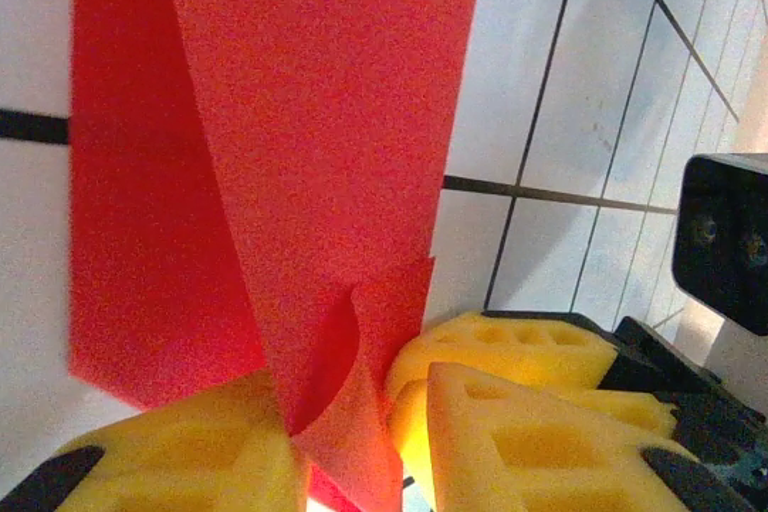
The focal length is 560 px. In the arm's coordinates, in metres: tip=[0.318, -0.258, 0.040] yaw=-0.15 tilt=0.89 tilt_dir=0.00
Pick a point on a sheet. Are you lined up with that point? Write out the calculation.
Sheet: at (322, 53)
Going straight down, the gripper lands at: (259, 326)
Error right in the picture ≈ 0.019 m
Error up in the picture ≈ 0.051 m
Picture right, in the arm's axes = (cos(yaw), sin(yaw)) = (cos(-0.15), sin(-0.15)) = (0.989, -0.149)
Picture up, in the arm's axes = (-sin(yaw), cos(yaw)) = (0.149, 0.989)
Move = error right · picture right + error up · picture up = 0.019 · (0.989, -0.149) + 0.051 · (0.149, 0.989) = (0.026, 0.048) m
New position = tip + move = (0.318, -0.258) + (0.026, 0.048) = (0.344, -0.210) m
Distance to move = √(0.026² + 0.048²) = 0.055 m
Lined up (within 0.02 m)? 0.055 ≥ 0.02, so no
